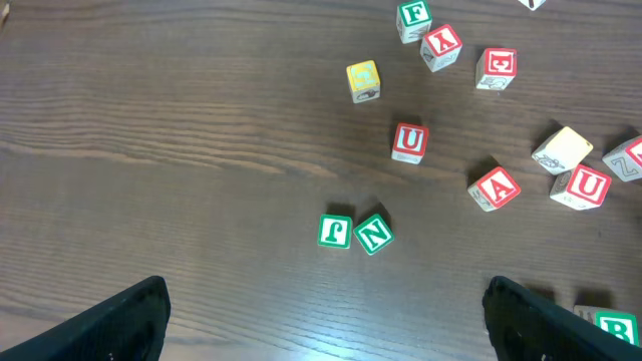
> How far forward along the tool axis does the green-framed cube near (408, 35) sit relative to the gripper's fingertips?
About 327 millimetres
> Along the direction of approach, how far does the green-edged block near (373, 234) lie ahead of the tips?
About 184 millimetres
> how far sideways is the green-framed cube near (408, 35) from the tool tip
96 millimetres to the right
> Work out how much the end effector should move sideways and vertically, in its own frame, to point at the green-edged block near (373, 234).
48 millimetres to the right / 109 millimetres down
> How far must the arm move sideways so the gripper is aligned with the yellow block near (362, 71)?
42 millimetres to the right
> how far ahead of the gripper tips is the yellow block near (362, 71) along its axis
About 289 millimetres
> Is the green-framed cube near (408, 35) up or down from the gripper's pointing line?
Up
